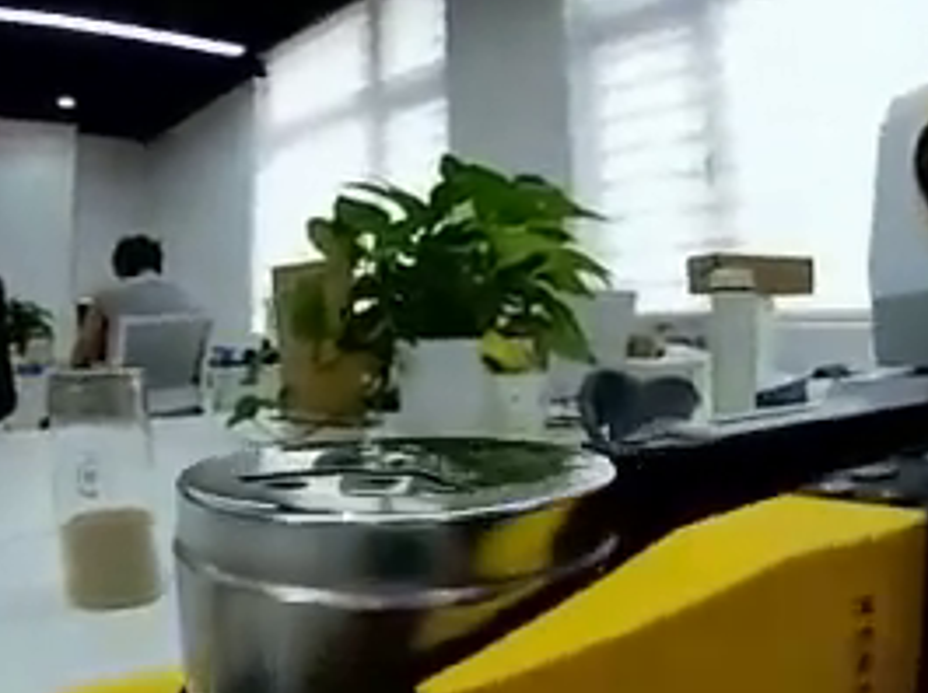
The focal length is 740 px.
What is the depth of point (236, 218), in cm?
453.8
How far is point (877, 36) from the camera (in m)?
1.789
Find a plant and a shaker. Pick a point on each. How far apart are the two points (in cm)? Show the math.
Plant: at (467, 260), depth: about 85.6 cm
Shaker: at (99, 428), depth: about 33.7 cm
Offset across the image: about 26.3 cm
Depth offset = 85.6 - 33.7 = 51.9 cm
Distance = sqrt(offset across the image^2 + depth offset^2) = sqrt(26.3^2 + 51.9^2) = 58.2 cm
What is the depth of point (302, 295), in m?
0.904
